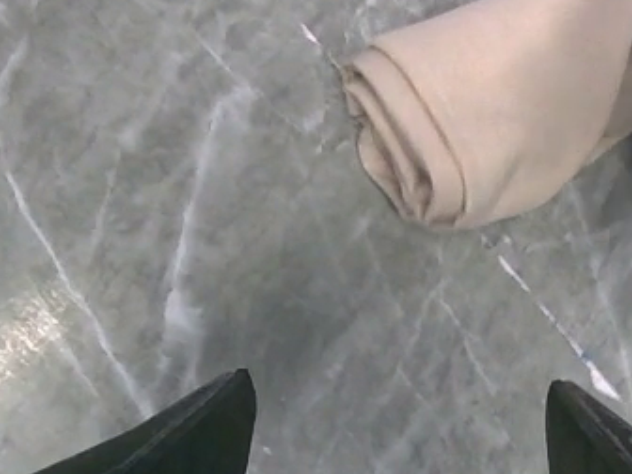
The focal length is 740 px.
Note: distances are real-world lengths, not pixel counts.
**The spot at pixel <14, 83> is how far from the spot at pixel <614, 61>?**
229 mm.

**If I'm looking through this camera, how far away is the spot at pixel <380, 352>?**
293 mm.

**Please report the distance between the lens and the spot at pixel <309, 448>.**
281 mm.

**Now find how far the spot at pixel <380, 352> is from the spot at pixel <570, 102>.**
128 mm.

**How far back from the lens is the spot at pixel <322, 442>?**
283 mm.

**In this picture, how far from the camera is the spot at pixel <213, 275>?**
283 mm.

